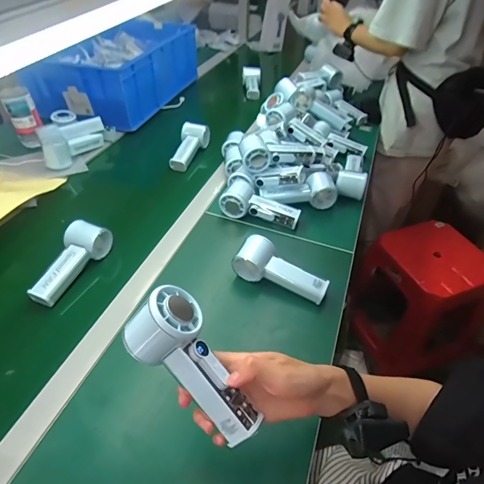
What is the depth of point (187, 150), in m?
0.805
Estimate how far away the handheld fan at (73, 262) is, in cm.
55.5
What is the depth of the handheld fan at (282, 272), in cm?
55.0
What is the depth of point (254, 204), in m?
0.647
